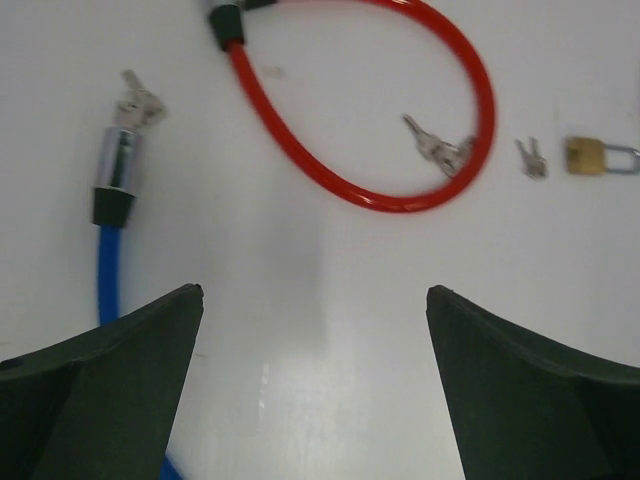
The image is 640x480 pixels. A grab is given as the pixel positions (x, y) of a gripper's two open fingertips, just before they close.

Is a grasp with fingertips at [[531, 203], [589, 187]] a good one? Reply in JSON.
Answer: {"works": false, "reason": "misses"}

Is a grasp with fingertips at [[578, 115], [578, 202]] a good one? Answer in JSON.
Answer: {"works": true}

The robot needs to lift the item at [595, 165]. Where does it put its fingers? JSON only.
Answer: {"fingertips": [[555, 156], [614, 161]]}

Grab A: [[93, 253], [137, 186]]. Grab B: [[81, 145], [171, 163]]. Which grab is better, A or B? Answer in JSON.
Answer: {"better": "B", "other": "too_narrow"}

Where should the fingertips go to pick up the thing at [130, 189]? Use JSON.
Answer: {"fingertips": [[77, 206], [158, 202]]}

